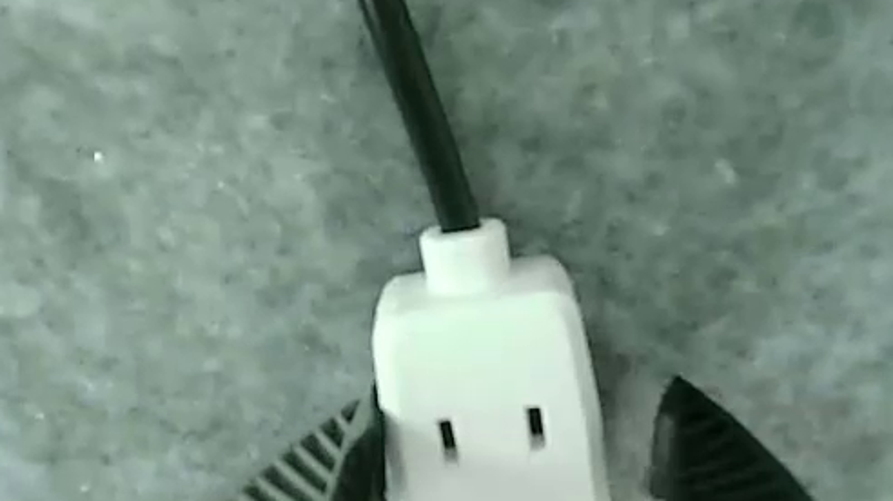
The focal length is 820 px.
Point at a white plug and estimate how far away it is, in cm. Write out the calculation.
Pixel: (485, 382)
Edge pixels: (387, 429), (598, 402)
Apparent span = sqrt((598 - 387)**2 + (429 - 402)**2) = 213 px
Real span ~ 2.9 cm
Distance from the camera = focal length * real span / apparent span = 820 * 2.9 / 213 = 11.2 cm
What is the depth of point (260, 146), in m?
0.117
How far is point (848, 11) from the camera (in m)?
0.103
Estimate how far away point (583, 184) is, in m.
0.117
